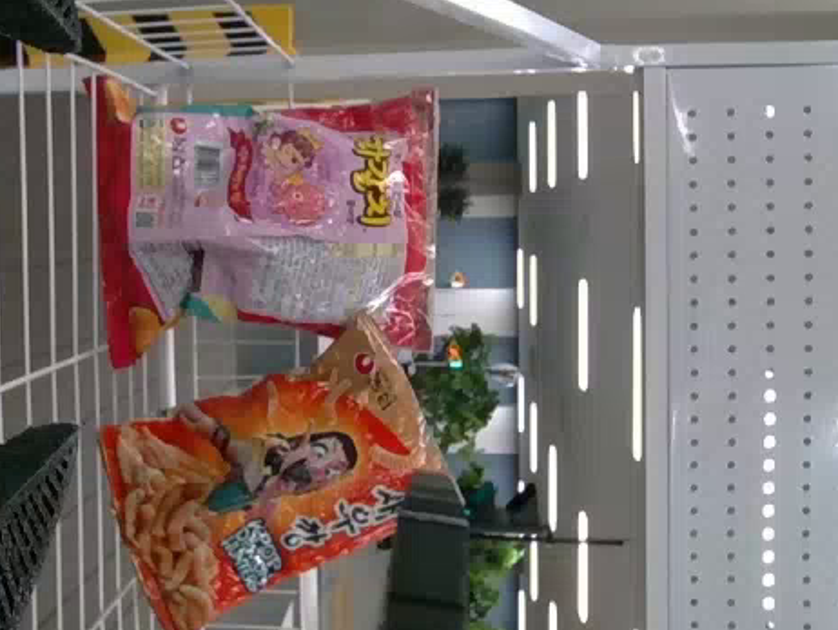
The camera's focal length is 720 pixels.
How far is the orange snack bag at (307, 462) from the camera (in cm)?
45.8
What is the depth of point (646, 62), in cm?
48.1
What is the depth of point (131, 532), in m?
0.446
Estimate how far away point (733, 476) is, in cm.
48.5
